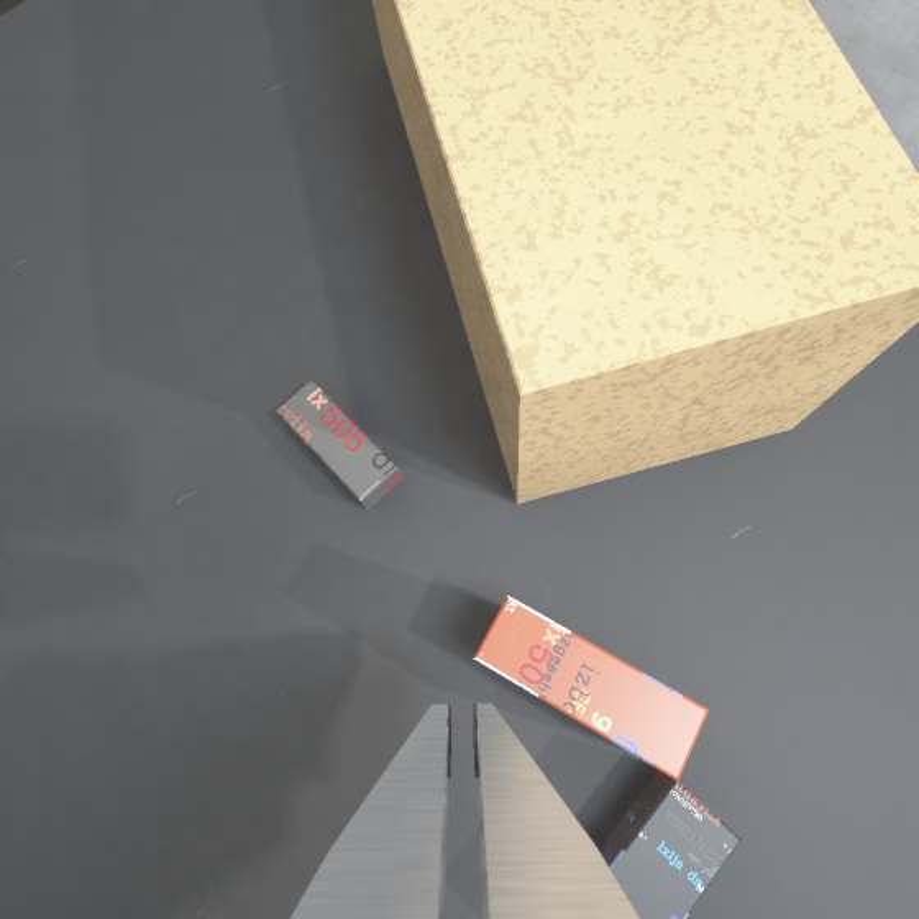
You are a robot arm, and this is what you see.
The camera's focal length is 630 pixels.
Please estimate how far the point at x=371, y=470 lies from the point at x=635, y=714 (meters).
0.127 meters
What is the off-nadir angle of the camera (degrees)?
19°
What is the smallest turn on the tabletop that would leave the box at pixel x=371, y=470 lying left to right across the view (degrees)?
46°
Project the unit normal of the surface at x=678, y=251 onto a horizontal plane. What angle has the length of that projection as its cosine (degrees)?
90°
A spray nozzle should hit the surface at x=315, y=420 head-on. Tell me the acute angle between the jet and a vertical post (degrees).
0°
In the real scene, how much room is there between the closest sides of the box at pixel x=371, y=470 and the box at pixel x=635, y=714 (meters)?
0.067 meters
